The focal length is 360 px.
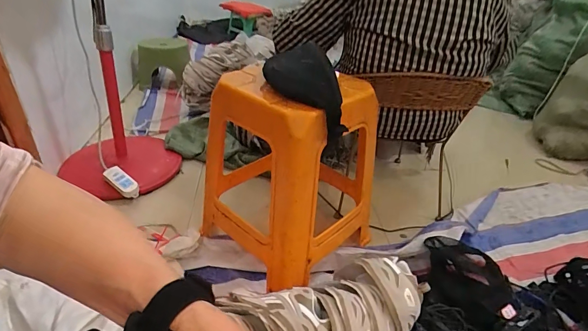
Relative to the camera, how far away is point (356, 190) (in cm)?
110.0

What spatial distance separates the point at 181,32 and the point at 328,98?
2.118m

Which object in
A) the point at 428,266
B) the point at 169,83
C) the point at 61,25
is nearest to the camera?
the point at 428,266

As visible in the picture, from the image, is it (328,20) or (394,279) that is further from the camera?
(328,20)

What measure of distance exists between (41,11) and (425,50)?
1.116 meters

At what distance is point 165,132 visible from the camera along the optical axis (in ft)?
4.549

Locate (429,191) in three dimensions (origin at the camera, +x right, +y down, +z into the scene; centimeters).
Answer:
(48.3, 9.3, 127.3)

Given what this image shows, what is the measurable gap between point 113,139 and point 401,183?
109.7cm

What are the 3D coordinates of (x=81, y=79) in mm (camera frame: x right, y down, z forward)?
(-688, -279, 1161)

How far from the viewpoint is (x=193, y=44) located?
206.6 centimetres

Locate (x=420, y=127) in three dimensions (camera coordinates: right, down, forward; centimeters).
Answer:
(35.5, -10.6, 100.9)

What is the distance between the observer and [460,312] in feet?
2.593

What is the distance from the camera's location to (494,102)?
7.506 ft

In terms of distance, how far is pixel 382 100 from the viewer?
1011 millimetres

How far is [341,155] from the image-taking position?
1.371 m

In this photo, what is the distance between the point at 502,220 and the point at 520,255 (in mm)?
149

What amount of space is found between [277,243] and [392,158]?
0.836 meters

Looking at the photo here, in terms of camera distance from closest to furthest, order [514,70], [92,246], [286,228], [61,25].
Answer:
[92,246] < [286,228] < [61,25] < [514,70]

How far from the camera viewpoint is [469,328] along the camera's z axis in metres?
0.778

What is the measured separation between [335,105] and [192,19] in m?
2.060

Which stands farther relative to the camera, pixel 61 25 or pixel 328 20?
pixel 61 25

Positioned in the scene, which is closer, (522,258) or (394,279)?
(394,279)

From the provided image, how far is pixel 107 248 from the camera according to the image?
0.243 m
